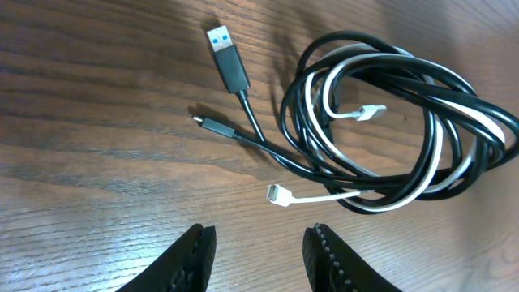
**Question:** gripper axis vs the small white plug near [280, 197]: inside 50 mm?
a. Yes
b. No
**Answer:** a

**Question:** gripper axis vs the black USB plug near [228, 59]: inside 30 mm?
a. Yes
b. No
**Answer:** b

**Question:** Tell me whether the jaws would still fall short of the small white plug near [280, 197] once pushed 87 mm along their axis.
a. No
b. Yes
**Answer:** a

**Question:** remaining fingertip advance to the black USB plug near [228, 59]?
a. 18 mm
b. 55 mm
c. 96 mm
d. 31 mm
**Answer:** c

